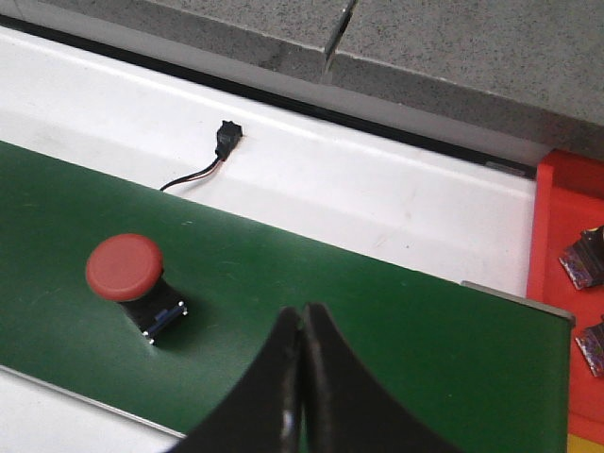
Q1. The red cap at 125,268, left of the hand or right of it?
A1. left

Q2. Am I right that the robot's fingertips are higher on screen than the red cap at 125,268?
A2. no

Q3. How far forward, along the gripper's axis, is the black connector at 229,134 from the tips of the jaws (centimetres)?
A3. 35.5

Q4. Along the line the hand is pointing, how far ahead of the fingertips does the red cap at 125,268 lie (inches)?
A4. 4.5

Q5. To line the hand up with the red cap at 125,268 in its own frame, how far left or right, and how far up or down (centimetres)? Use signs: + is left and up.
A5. 9.1, -3.6

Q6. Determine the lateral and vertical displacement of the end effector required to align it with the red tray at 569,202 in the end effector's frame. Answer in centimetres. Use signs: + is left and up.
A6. -25.2, -7.0

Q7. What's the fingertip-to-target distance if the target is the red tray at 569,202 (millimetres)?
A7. 408

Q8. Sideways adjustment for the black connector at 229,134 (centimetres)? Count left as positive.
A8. 6.9

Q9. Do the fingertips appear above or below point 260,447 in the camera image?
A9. above

